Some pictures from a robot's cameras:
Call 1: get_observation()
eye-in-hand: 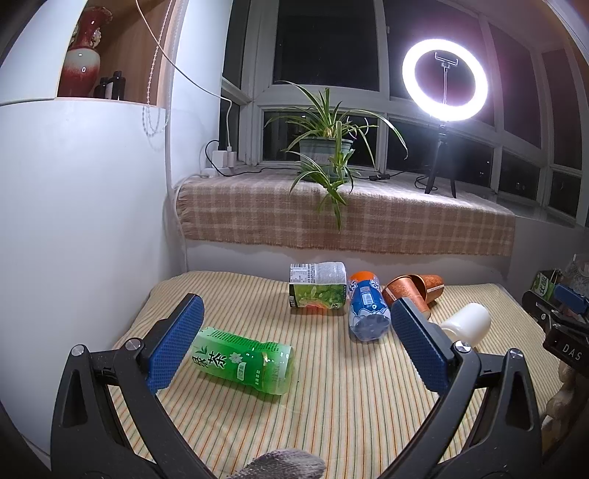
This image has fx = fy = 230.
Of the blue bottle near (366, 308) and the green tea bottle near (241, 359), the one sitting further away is the blue bottle.
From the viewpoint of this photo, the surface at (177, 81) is 41.7 centimetres away.
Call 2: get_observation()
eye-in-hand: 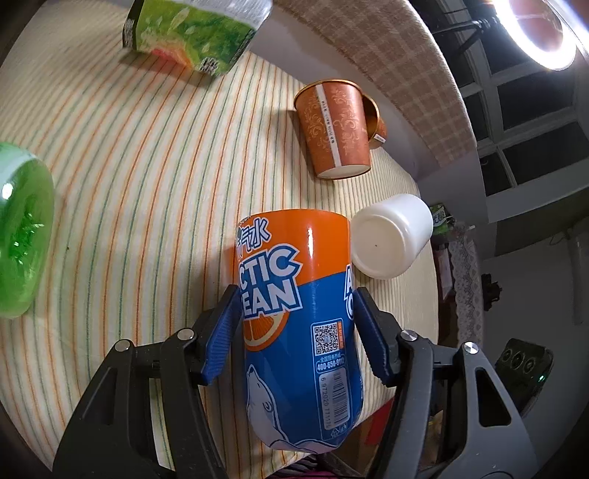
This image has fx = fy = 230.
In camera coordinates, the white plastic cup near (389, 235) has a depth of 17.8 centimetres.
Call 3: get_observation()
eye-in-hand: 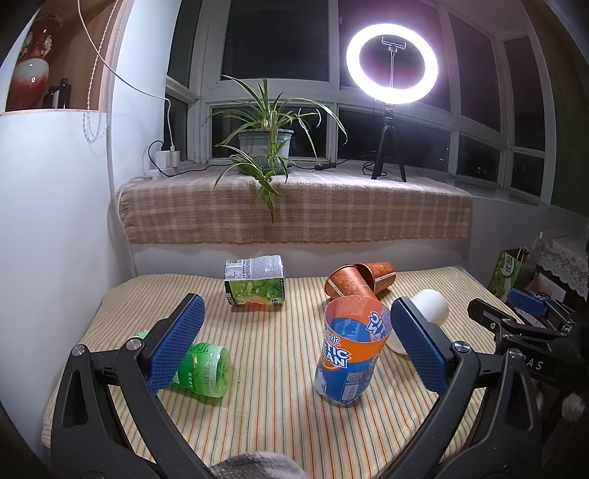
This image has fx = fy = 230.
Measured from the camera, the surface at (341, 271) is 37.6 centimetres away.
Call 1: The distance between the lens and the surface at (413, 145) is 109.9 centimetres.
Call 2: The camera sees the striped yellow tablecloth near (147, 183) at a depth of 10.7 centimetres.
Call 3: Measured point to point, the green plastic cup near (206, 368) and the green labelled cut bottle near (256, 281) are 17.0 centimetres apart.
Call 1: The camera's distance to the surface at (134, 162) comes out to 35.6 centimetres.
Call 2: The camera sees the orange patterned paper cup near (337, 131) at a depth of 17.7 centimetres.
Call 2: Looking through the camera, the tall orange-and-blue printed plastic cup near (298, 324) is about 8.5 centimetres away.
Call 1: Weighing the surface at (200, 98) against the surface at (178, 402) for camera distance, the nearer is the surface at (178, 402).
